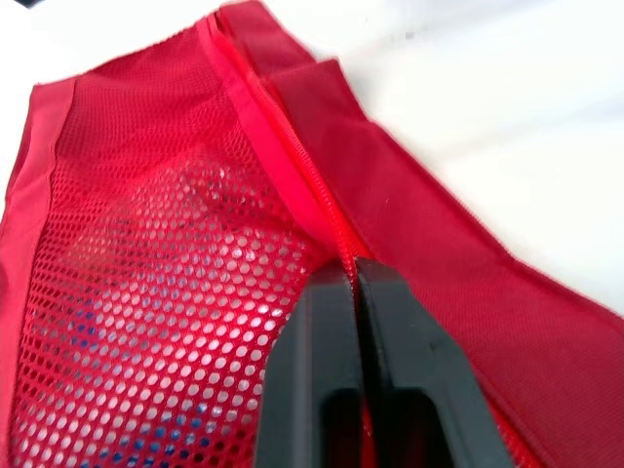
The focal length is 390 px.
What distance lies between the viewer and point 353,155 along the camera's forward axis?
0.145 meters

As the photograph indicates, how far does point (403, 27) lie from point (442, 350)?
0.608 feet

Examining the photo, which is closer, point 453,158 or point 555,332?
point 555,332

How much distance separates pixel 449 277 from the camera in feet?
0.370

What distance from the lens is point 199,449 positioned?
9.2cm

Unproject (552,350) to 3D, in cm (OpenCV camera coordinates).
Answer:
(5.9, 2.9, 9.4)

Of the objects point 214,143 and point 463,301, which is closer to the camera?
point 463,301

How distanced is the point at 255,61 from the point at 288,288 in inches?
5.42

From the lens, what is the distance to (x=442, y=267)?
0.377ft

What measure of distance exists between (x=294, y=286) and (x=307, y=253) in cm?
1.0

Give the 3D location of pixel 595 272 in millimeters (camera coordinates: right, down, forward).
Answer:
(74, 10, 100)

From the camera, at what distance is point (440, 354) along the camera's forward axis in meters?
0.062

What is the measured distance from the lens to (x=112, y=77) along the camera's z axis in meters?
0.234

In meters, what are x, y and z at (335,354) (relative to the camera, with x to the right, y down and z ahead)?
(0.004, 0.019, 0.061)

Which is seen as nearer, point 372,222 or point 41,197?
point 372,222

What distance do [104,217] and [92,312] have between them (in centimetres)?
4.0

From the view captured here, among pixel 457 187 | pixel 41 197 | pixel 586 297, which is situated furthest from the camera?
pixel 41 197

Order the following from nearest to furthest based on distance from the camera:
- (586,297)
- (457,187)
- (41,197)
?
1. (586,297)
2. (457,187)
3. (41,197)

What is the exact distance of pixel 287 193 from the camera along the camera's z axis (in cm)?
12.5

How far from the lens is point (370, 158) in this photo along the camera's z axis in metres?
0.144

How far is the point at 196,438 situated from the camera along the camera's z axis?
0.093 metres

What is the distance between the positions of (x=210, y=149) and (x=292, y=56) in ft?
0.270
